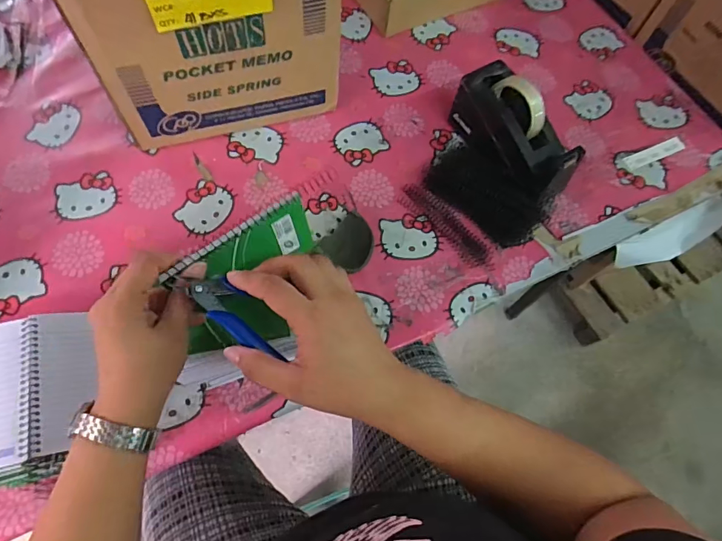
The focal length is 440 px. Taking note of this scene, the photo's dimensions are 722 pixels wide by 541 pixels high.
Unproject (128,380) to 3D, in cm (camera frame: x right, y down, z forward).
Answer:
(-16.8, 8.0, 31.9)

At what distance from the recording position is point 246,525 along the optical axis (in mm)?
514

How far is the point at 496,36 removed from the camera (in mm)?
789

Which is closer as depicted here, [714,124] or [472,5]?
[714,124]

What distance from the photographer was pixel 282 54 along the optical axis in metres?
0.573

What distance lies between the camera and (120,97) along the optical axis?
55.5cm

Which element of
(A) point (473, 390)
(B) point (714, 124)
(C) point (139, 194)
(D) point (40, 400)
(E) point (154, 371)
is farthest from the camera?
(A) point (473, 390)

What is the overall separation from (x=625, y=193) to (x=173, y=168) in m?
0.675

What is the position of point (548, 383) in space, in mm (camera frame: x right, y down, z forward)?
(534, 323, 1256)

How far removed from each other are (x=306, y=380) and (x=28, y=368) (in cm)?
28.8

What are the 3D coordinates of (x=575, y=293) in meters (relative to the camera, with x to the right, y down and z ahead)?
(0.624, 0.066, 1.281)

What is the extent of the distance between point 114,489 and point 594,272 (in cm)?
115.0

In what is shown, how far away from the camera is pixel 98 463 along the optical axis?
0.992 ft

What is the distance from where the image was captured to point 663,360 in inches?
49.64

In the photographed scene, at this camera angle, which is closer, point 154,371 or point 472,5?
point 154,371

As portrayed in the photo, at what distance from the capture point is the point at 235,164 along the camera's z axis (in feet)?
2.144

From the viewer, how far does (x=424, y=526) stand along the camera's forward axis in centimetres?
27.3

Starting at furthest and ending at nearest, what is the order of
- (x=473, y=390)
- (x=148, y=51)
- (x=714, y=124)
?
(x=473, y=390)
(x=714, y=124)
(x=148, y=51)

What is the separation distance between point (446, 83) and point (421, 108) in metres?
0.066

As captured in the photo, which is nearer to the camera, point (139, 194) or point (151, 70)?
point (151, 70)

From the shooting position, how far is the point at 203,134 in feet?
2.191

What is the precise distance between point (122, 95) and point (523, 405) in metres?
1.200

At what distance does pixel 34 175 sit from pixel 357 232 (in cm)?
46.8
